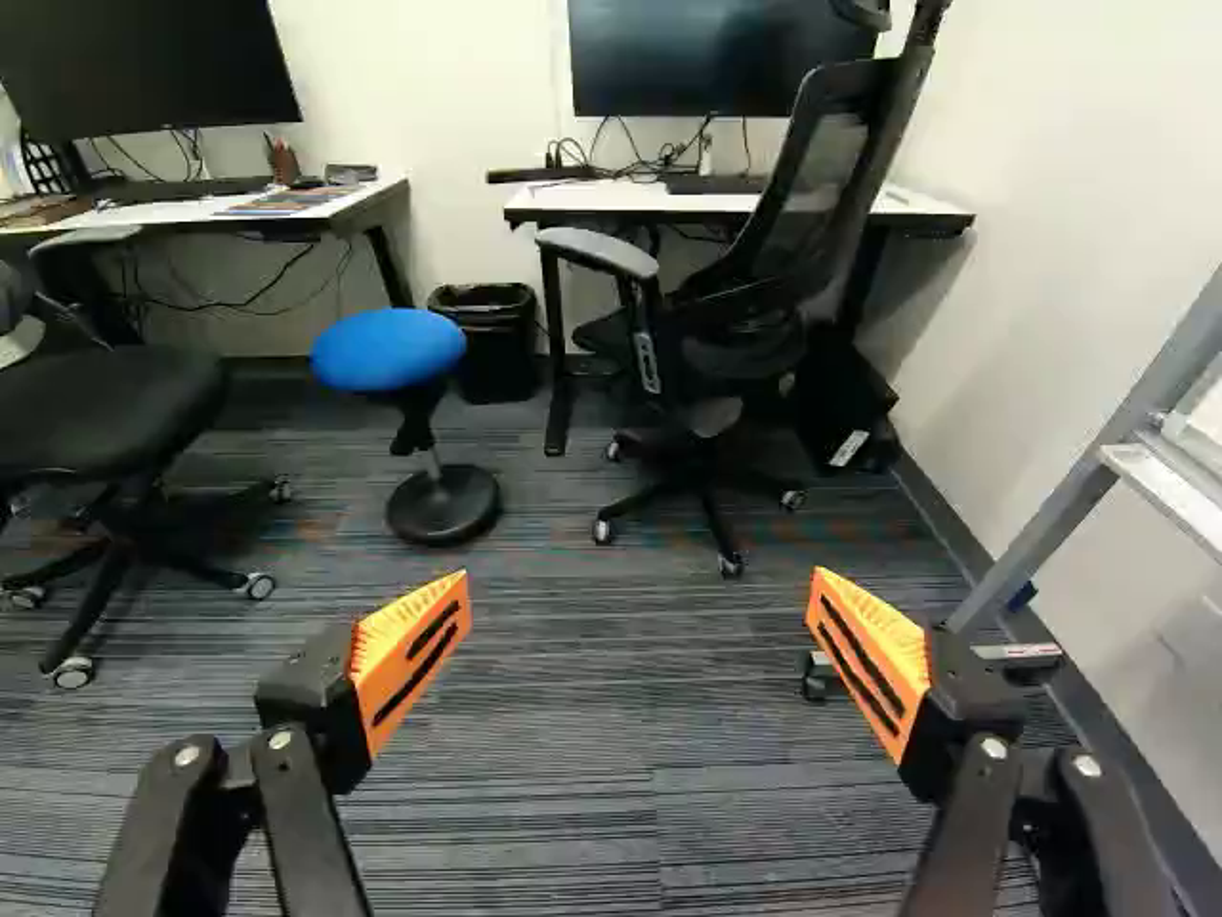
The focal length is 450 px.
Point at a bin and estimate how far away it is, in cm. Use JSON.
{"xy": [499, 365], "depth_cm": 180.7}
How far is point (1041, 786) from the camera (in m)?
0.098
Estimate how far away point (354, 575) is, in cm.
123.6
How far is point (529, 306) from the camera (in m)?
1.766
